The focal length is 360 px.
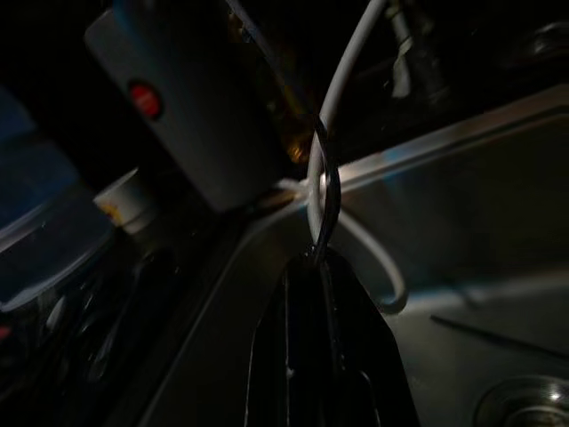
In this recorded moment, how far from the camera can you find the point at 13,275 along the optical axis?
58.3cm

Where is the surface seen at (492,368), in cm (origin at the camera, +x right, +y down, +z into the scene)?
(21.8, 17.3, 37.5)

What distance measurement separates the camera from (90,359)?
0.303 m

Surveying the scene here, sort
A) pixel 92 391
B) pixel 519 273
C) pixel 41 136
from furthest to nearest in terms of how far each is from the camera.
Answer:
pixel 41 136
pixel 519 273
pixel 92 391

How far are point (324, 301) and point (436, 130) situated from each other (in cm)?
35.7

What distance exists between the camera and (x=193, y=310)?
35.3 centimetres

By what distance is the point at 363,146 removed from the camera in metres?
0.432

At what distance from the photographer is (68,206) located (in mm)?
589

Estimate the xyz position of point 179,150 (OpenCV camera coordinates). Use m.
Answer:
(-0.128, -0.065, 0.438)

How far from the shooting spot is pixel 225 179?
44.2 centimetres

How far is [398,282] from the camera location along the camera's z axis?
350 millimetres

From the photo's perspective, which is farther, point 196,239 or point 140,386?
point 196,239

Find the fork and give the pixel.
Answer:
[328, 191]

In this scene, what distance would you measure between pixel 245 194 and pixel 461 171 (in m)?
0.245

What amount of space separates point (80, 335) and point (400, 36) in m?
0.426

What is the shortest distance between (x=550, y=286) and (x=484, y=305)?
6.9 cm

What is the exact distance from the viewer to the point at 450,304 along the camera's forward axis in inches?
17.17

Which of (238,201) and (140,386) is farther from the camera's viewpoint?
(238,201)
